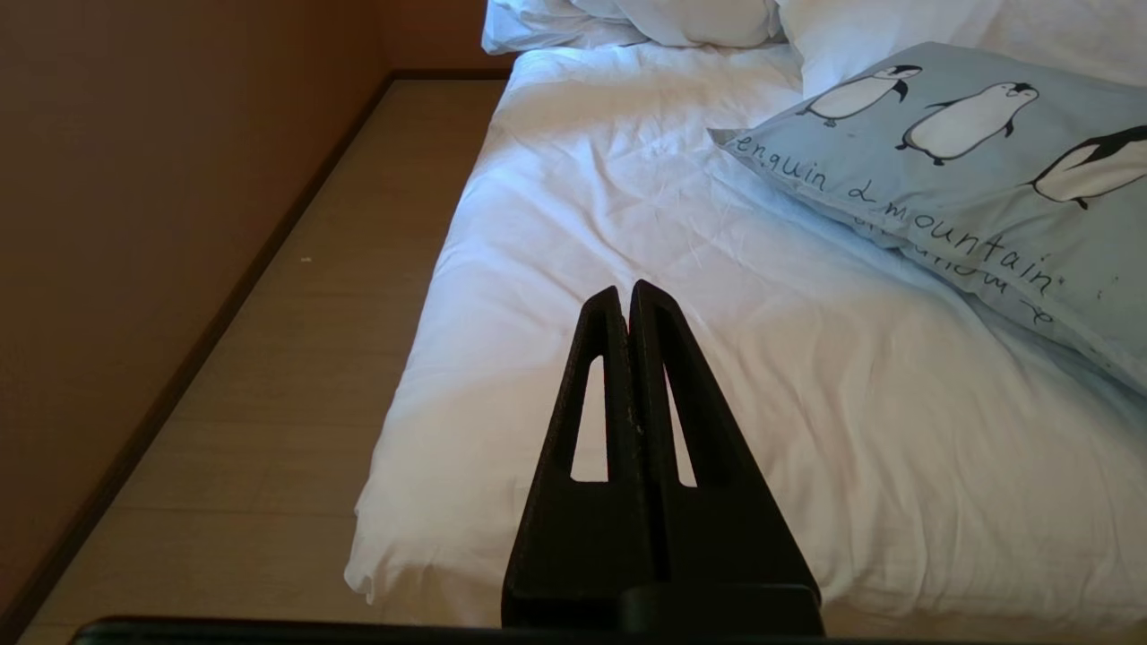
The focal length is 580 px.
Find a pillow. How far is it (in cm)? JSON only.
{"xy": [968, 169], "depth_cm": 52.0}
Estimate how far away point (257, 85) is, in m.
1.552
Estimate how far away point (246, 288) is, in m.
1.498
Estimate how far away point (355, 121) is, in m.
2.141
